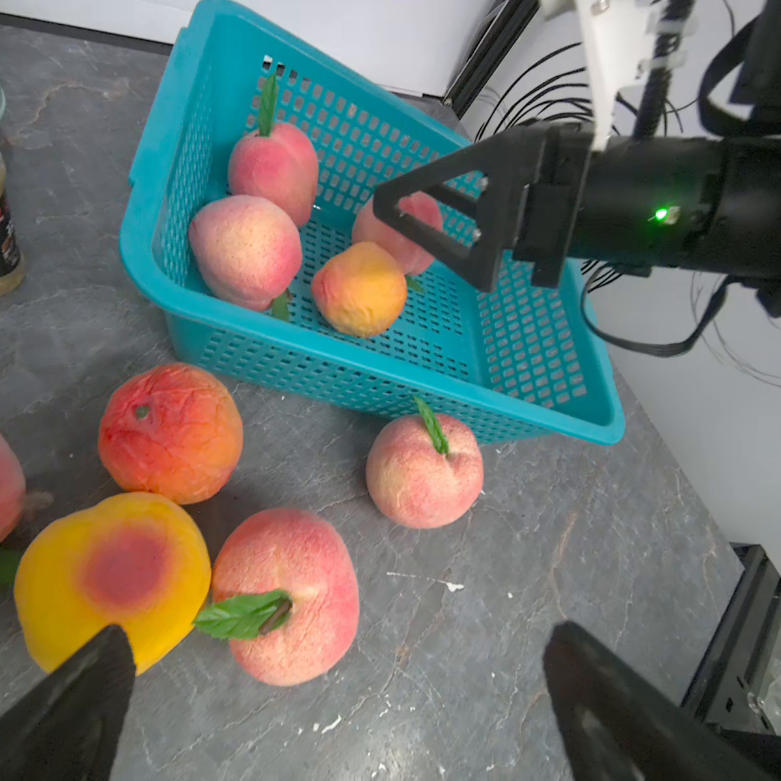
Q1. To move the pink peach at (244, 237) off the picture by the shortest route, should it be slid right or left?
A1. left

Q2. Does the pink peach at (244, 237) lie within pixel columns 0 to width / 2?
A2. yes

